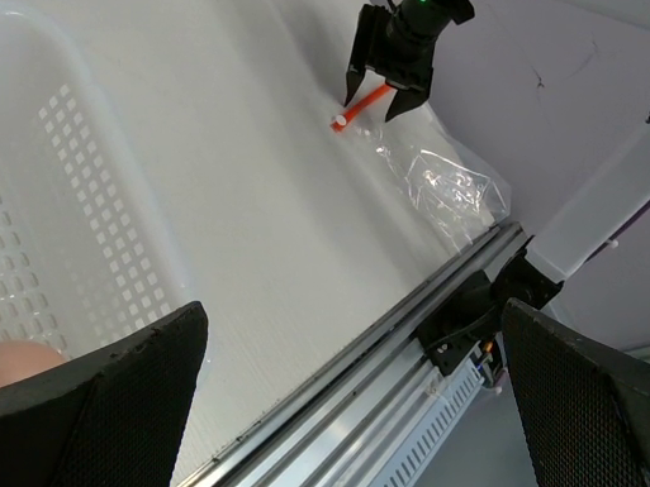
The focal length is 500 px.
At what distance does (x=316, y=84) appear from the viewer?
652 millimetres

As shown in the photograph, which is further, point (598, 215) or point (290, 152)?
point (290, 152)

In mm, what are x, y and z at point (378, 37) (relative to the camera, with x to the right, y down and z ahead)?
(63, -244, 584)

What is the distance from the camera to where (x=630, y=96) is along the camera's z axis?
0.704 m

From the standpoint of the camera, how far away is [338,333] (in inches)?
20.50

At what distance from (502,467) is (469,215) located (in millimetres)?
376

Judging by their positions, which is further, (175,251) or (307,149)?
(307,149)

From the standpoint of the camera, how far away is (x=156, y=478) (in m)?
0.114

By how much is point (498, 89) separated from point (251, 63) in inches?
17.68

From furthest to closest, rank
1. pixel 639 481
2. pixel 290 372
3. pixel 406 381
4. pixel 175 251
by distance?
pixel 406 381, pixel 290 372, pixel 175 251, pixel 639 481

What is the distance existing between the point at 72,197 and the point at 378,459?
36.2 centimetres

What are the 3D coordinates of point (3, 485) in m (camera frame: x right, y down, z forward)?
(-0.042, 0.032, 0.067)

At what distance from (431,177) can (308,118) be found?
0.235 meters

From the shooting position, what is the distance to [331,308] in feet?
1.731

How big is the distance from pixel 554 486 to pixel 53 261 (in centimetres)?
35.1

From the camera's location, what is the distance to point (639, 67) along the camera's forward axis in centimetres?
68.6

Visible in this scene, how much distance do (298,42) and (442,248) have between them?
345mm

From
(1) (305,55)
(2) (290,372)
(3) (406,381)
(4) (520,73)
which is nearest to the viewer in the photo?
(2) (290,372)

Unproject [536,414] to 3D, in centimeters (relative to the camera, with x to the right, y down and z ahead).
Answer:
(5.1, 4.1, 11.5)

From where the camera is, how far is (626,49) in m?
0.689

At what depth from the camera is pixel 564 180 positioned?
2.640 ft

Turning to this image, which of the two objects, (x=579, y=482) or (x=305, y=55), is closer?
(x=579, y=482)

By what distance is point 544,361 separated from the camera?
0.110 meters
